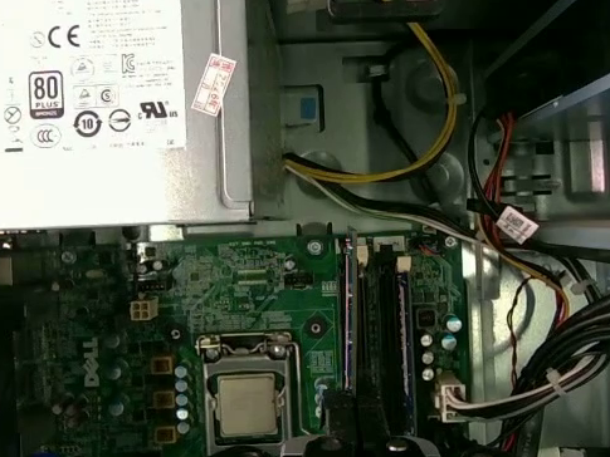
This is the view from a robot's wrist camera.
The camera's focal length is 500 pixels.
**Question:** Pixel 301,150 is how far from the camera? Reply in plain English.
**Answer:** Approximately 27.6cm.

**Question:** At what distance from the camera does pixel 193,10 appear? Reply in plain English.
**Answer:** About 12.6cm from the camera.

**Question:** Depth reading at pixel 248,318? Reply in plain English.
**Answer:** 26.8cm from the camera.

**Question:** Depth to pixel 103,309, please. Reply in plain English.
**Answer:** Roughly 27.0cm.

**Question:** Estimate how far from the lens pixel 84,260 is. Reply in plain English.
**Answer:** It's roughly 27.1cm from the lens.

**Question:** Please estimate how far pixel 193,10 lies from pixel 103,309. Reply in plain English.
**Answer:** roughly 19.2cm

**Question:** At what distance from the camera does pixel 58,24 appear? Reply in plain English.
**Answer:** 12.7cm or so.

